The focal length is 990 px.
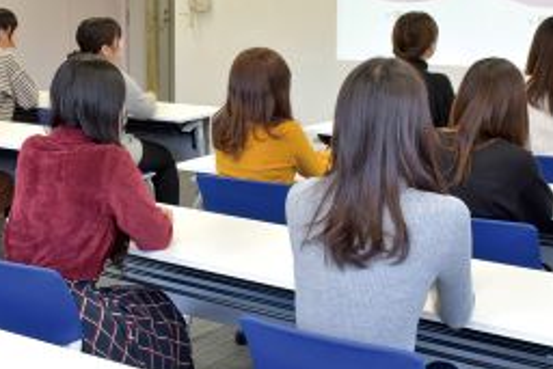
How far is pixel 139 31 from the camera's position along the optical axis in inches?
373

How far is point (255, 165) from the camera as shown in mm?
3599

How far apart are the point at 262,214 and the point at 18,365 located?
158 centimetres

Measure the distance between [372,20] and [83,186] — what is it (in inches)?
180

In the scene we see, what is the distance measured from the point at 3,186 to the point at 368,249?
3.30m

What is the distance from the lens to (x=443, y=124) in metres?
4.78

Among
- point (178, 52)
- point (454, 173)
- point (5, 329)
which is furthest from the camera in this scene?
point (178, 52)

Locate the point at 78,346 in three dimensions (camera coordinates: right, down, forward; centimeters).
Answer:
(-48, 39, 241)

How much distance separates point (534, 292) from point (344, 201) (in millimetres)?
664

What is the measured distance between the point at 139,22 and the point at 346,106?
7629mm

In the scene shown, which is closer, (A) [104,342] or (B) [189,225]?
(A) [104,342]

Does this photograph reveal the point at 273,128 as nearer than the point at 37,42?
Yes

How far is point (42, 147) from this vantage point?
8.83 ft

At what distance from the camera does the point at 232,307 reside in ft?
9.29

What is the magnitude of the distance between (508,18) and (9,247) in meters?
4.42

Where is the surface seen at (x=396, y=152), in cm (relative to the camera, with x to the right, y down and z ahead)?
(25, -7, 205)

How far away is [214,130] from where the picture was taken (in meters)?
3.67

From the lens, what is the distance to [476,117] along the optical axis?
9.72 feet

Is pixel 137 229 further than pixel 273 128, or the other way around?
pixel 273 128

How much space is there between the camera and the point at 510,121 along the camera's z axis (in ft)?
9.69

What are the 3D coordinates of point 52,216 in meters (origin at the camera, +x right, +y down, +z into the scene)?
(-0.61, 0.09, 2.68)

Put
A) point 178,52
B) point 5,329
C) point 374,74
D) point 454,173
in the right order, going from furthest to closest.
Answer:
point 178,52, point 454,173, point 5,329, point 374,74

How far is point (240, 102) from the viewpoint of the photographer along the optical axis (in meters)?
3.51
